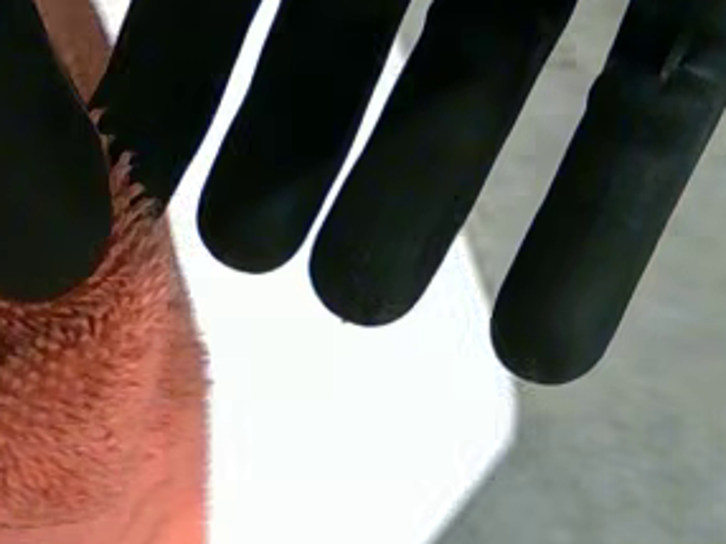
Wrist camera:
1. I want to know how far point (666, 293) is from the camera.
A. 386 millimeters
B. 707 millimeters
B
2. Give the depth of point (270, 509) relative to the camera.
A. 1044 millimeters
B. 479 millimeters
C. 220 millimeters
B
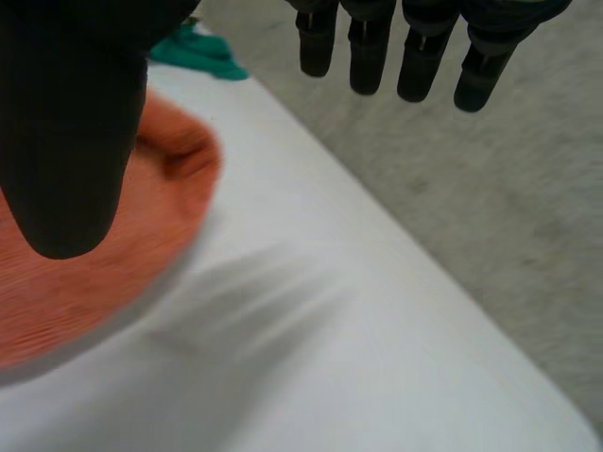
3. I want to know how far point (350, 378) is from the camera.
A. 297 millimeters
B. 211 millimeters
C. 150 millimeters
A
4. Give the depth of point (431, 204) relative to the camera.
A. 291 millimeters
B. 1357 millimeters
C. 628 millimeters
C
